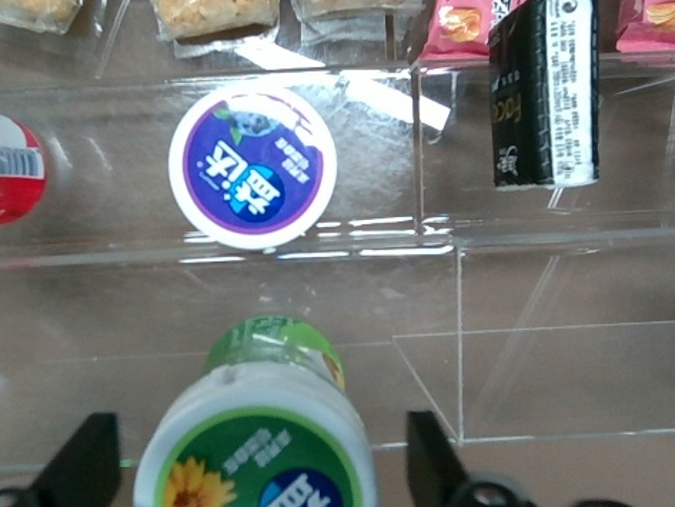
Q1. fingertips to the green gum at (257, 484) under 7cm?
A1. yes

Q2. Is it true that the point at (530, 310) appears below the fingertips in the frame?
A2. no

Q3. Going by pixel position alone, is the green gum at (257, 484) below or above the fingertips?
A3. below

